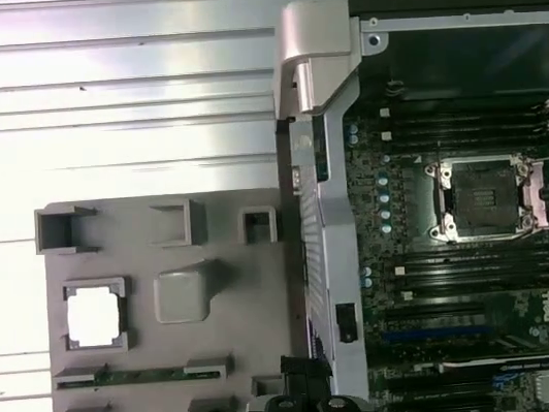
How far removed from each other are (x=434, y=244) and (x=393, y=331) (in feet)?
0.28

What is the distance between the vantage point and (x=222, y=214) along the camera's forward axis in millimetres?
368

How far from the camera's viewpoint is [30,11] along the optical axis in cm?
38.5

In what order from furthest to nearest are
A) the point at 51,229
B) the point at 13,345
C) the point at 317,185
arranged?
the point at 13,345 > the point at 51,229 > the point at 317,185

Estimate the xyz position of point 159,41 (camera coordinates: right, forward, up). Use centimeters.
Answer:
(-10.7, 38.5, 15.3)

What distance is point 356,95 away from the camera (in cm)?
22.7

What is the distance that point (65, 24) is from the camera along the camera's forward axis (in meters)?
0.38

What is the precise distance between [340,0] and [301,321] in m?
0.25

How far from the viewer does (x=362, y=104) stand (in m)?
0.36

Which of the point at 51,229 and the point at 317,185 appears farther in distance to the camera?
the point at 51,229

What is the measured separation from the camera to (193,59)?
1.258 feet

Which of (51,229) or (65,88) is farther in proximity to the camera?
(65,88)

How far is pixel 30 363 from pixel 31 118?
0.22 metres

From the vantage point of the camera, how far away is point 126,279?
362 mm

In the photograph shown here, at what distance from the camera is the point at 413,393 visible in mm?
346

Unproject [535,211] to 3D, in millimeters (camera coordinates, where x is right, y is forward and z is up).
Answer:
(228, 351, -4)

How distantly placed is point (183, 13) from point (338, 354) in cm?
33.5

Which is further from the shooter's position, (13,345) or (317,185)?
(13,345)

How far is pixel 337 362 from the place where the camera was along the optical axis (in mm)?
201

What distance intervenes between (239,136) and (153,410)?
25.7cm

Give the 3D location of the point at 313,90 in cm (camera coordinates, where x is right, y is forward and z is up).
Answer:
(2.0, 21.5, 6.0)

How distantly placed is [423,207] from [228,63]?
0.22 m

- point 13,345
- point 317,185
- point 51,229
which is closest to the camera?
point 317,185
